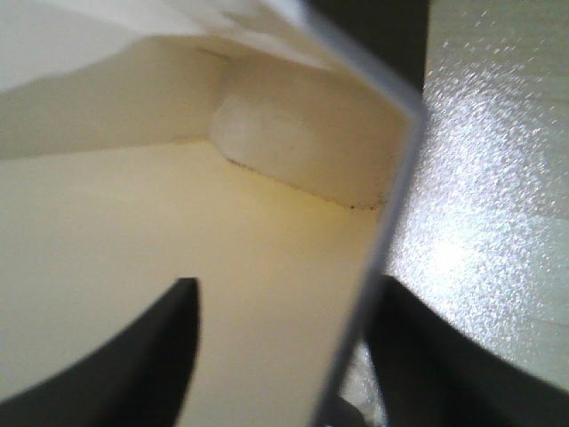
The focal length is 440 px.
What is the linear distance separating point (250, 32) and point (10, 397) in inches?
10.21

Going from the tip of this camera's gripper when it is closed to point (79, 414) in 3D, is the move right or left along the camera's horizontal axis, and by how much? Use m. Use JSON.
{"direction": "left", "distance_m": 0.028}

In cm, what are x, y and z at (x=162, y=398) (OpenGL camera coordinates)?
(-1.8, -2.8, -6.4)

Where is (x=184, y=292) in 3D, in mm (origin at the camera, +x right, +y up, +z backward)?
(-25, -22, -107)

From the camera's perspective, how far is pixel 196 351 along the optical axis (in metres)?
0.11

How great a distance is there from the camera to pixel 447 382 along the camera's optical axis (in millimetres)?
70

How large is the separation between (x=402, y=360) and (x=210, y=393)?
0.307 ft

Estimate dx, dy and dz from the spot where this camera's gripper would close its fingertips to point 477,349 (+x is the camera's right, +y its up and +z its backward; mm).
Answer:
(35, 2, 38)

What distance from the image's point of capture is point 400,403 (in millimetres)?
90

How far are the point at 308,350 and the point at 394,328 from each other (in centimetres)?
7.1

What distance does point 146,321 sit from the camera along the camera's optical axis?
0.301 feet

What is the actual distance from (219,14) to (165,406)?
22.1 centimetres

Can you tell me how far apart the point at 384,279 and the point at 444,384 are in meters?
0.04

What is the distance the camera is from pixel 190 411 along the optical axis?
0.15m

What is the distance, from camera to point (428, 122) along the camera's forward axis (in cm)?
43.1

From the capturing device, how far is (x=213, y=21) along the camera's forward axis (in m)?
0.28

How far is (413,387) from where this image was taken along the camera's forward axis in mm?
68

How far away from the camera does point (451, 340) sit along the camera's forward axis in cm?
8.4

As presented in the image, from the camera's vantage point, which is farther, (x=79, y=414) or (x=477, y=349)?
(x=477, y=349)

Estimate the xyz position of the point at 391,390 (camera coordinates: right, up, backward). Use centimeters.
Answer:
(2.1, -3.8, -9.0)
